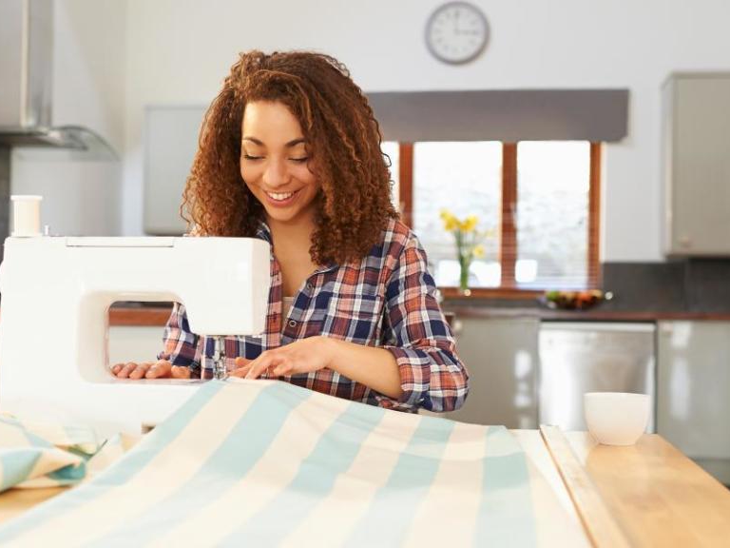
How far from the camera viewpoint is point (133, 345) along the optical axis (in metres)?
3.08

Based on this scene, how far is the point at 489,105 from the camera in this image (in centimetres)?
517

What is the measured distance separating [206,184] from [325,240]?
0.86 ft

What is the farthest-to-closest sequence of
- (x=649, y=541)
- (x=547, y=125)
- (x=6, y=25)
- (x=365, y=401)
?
(x=547, y=125), (x=6, y=25), (x=365, y=401), (x=649, y=541)

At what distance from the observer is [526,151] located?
532 centimetres

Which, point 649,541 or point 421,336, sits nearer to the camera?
point 649,541

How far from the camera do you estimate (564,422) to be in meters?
4.64

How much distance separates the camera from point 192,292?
135 cm

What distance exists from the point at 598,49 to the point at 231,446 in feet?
15.2

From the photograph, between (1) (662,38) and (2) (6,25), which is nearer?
(2) (6,25)

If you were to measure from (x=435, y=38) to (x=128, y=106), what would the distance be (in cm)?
168

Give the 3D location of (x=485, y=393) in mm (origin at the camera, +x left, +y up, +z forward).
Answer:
(-548, -544, 4610)

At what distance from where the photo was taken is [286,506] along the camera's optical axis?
82cm

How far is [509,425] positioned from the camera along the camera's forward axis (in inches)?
183

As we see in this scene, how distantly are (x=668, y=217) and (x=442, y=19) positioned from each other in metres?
1.54

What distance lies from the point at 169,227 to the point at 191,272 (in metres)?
3.74

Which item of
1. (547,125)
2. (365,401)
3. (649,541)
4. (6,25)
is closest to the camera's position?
(649,541)

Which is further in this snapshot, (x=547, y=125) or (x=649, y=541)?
(x=547, y=125)

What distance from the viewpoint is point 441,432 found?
1.18 m

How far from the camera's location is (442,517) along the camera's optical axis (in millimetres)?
811

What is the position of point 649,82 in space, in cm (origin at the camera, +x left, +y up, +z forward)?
(-144, 97, 514)

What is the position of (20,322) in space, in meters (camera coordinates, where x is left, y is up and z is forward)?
(0.46, -0.07, 1.34)

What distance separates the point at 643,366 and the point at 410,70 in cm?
192
